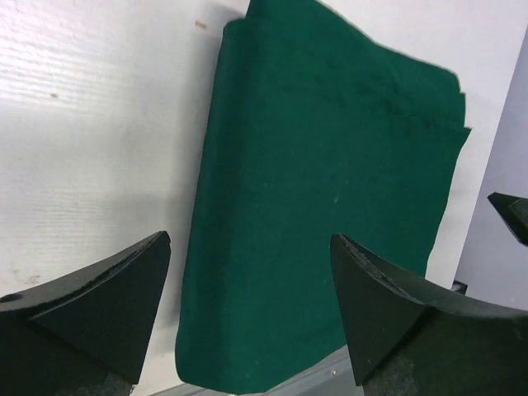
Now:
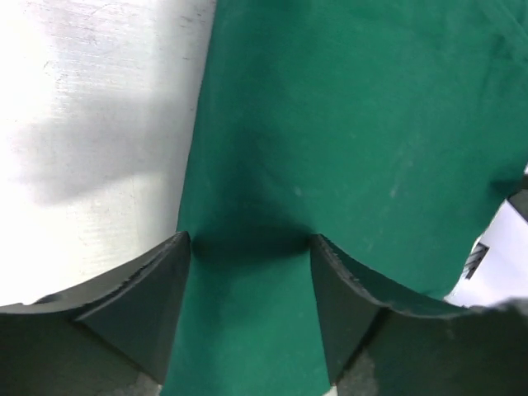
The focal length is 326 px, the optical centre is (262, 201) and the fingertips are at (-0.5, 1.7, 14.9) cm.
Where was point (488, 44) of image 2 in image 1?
[382, 105]
